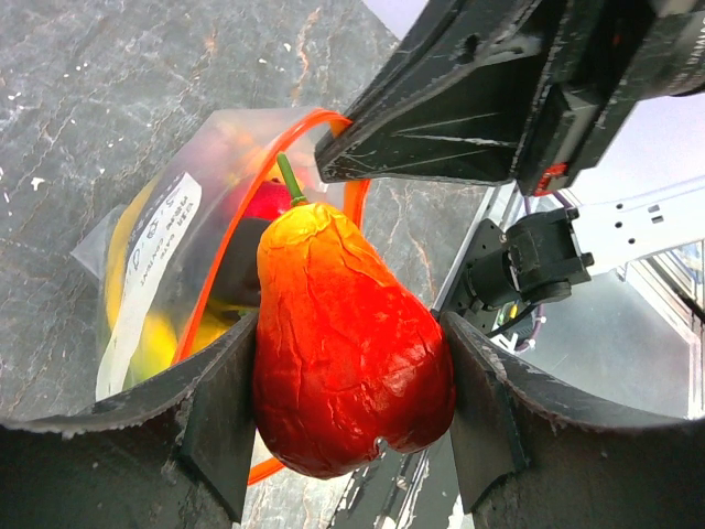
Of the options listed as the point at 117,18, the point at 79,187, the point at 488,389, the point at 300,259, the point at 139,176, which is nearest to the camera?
the point at 488,389

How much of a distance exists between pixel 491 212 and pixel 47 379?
53.5 centimetres

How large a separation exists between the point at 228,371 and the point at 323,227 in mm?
49

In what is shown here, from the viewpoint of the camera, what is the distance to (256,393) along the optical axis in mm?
80

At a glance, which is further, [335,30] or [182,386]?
[335,30]

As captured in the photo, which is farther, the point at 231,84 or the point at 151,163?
the point at 231,84

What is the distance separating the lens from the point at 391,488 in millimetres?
393

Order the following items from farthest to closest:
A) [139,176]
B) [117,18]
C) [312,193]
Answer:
[117,18], [139,176], [312,193]

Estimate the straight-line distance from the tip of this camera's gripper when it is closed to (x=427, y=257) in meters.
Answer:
0.377

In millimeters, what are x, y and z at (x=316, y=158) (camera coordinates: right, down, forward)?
(-18, -44, 179)

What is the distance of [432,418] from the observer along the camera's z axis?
0.082 m

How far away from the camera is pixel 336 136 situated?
0.171 m

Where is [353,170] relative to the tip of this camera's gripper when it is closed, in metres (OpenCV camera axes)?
(0.000, -0.058, 0.030)

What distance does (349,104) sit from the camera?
53.4 centimetres

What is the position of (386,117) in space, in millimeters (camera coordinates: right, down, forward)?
(10, -53, 155)

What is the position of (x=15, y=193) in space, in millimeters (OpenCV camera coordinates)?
(-256, -53, 317)

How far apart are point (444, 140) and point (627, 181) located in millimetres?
686

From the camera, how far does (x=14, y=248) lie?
0.306 metres

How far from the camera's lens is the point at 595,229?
0.398 meters

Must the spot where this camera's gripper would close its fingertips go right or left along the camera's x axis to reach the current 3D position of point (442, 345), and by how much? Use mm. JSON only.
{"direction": "right", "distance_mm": 24}

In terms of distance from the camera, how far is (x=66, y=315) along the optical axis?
0.308 m

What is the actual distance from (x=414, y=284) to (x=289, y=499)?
1.303 ft

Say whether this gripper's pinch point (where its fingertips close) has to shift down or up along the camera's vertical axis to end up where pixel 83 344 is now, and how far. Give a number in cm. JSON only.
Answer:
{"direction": "down", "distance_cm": 3.9}

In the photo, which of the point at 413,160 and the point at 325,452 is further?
the point at 413,160

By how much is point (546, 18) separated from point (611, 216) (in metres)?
0.329

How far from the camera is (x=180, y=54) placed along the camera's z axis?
431mm

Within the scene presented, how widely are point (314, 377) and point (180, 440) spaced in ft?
0.191
